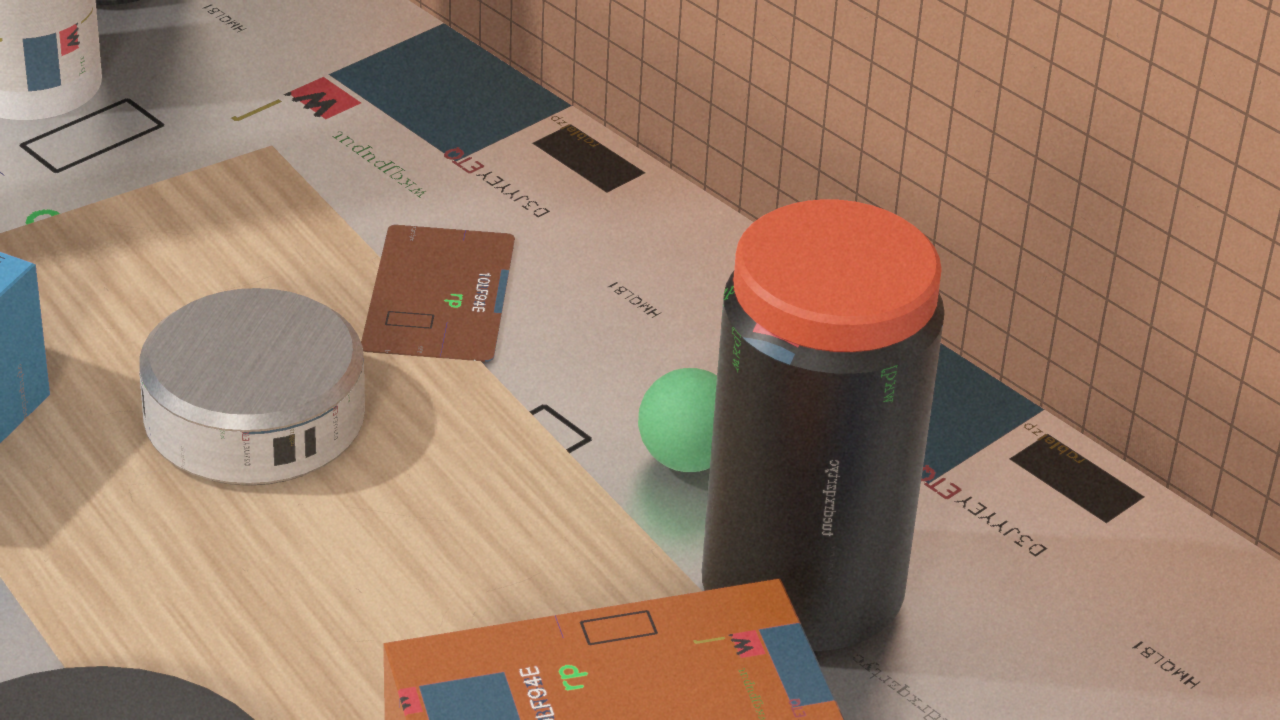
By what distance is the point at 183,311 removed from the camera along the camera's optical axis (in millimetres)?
1108

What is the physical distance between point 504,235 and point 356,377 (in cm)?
14.8

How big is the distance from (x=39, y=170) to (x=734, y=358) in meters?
0.409

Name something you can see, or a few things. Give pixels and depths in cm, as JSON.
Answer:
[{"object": "jar", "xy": [824, 413], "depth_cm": 95.0}, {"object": "ball", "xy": [680, 419], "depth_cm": 107.6}]

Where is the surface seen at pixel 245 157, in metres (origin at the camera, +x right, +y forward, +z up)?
(-0.172, 1.250, 0.088)

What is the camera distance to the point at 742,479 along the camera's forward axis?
0.985 meters

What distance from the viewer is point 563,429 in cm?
111.9

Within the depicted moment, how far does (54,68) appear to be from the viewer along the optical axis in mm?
1255

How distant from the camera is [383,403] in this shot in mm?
1125

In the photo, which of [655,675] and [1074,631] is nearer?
[655,675]

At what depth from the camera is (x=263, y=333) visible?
1.099 m

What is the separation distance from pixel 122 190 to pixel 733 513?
1.201 feet

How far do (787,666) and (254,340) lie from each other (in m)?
0.281

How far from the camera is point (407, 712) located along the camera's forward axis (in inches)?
35.42

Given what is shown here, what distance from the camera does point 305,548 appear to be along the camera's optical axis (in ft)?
3.471

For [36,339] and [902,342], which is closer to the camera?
[902,342]

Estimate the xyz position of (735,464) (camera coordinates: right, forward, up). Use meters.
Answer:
(0.033, 0.985, -0.036)

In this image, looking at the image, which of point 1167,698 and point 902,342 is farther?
point 1167,698
